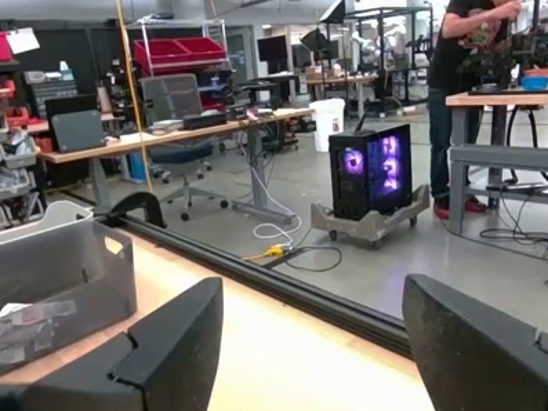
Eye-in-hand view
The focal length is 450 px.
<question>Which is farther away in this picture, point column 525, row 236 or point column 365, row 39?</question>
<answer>point column 365, row 39</answer>
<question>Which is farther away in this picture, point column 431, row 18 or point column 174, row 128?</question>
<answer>point column 431, row 18</answer>
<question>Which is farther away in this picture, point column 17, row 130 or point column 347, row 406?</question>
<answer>point column 17, row 130</answer>
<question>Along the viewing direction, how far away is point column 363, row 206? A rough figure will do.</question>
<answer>2.5 m</answer>
